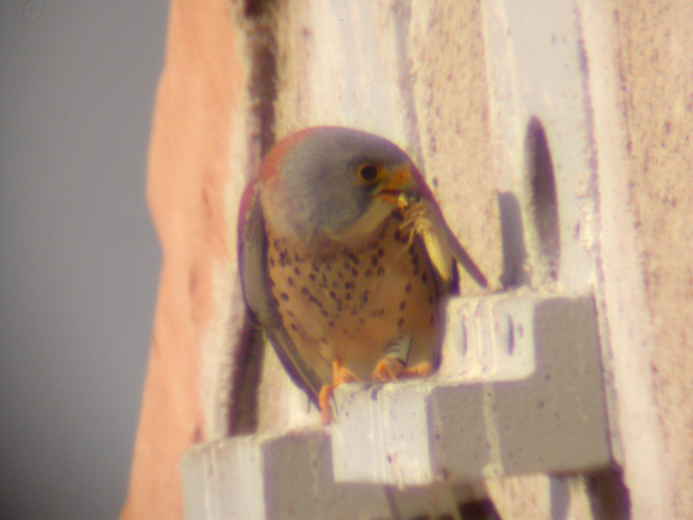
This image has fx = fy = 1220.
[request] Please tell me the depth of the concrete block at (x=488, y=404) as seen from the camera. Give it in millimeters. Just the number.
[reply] 889
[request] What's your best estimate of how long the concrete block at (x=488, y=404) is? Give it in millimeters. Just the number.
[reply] 210
